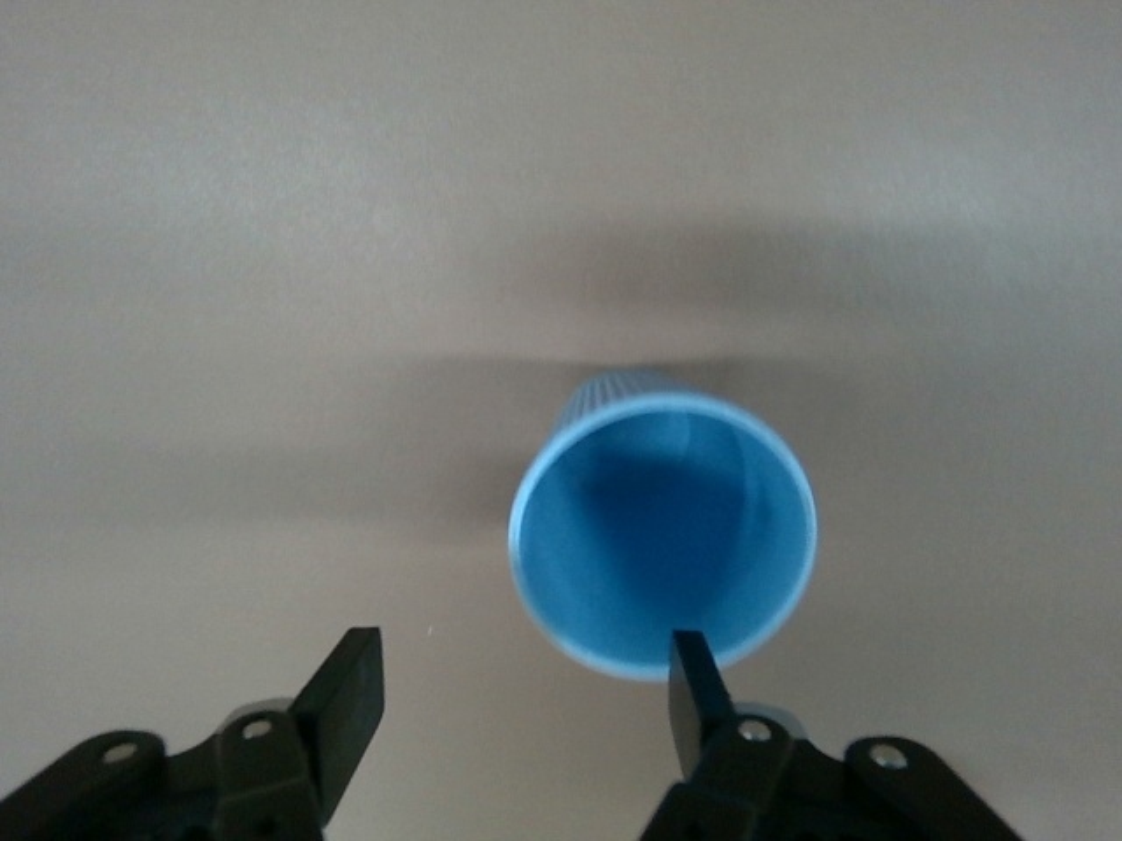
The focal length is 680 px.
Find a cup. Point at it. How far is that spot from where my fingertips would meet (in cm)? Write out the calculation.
Where the fingertips would meet: at (523, 684), depth: about 16.4 cm
Cup: at (663, 508), depth: about 27.9 cm
Forward = object depth - fingertip depth = 27.9 - 16.4 = 11.5 cm
Right of the fingertips: about 5.0 cm
Down from the fingertips: about -2.9 cm
Straight-line distance = sqrt(forward^2 + right^2 + down^2) = sqrt(11.5^2 + 5.0^2 + (-2.9)^2) = 12.9 cm
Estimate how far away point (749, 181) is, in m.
0.25
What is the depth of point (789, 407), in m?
0.28
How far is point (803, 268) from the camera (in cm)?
26.1
